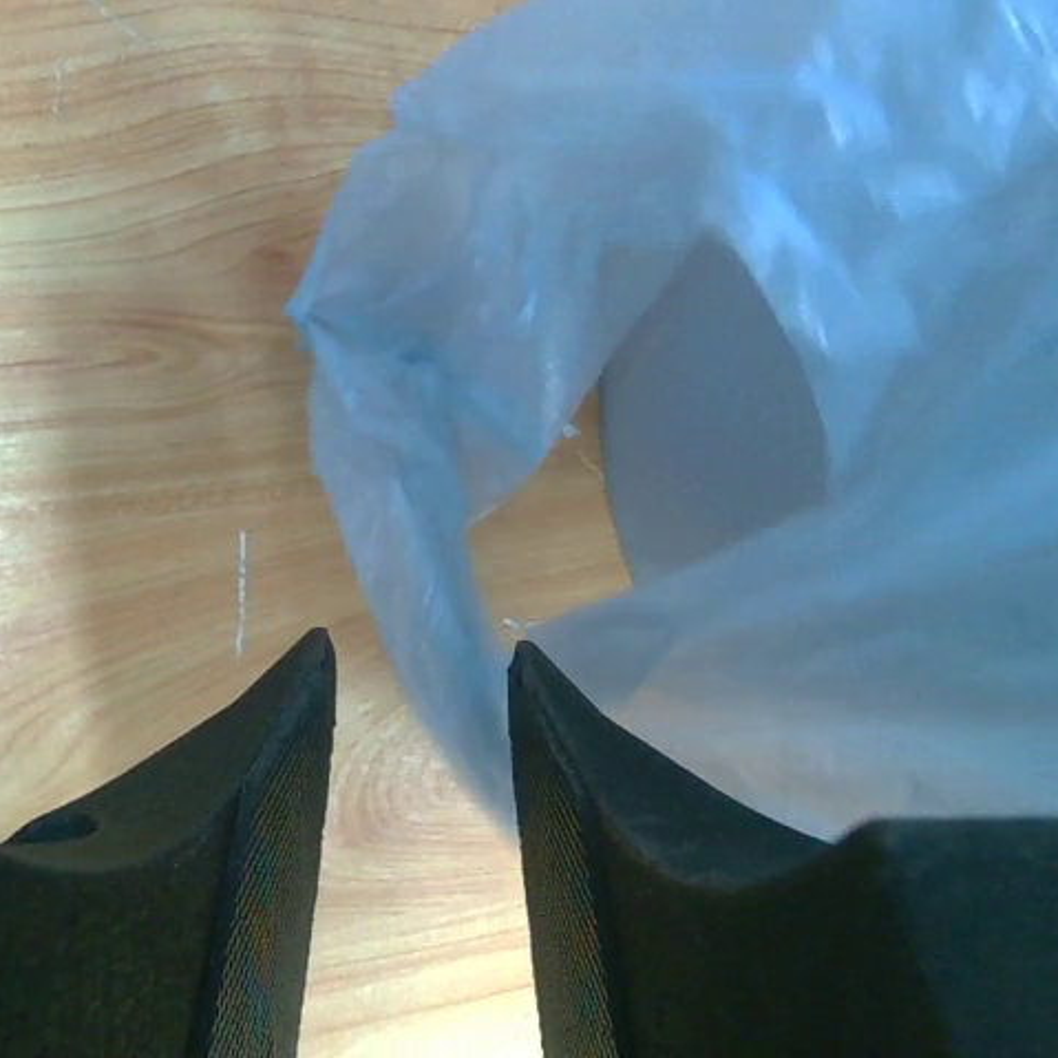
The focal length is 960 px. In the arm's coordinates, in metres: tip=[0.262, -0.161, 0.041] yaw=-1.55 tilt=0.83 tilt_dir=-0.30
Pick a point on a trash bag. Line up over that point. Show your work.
Trash bag: at (1006, 184)
Going straight down, the gripper lands at: (363, 619)
Offset right in the image ~ 0.129 m
Offset up in the image ~ 0.087 m
Image right, in the arm's axes = (cos(yaw), sin(yaw)) = (cos(-1.55), sin(-1.55)) = (0.021, -1.000)
Image up, in the arm's axes = (-sin(yaw), cos(yaw)) = (1.000, 0.021)
Move = offset right * image right + offset up * image up = 0.129 * (0.021, -1.000) + 0.087 * (1.000, 0.021) = (0.090, -0.127) m
Target = tip + move = (0.262, -0.161) + (0.090, -0.127) = (0.352, -0.288) m
Length of the move = sqrt(0.090**2 + (-0.127)**2) = 0.156 m
Lined up before the move (within 0.02 m)? 0.156 >= 0.02, so no
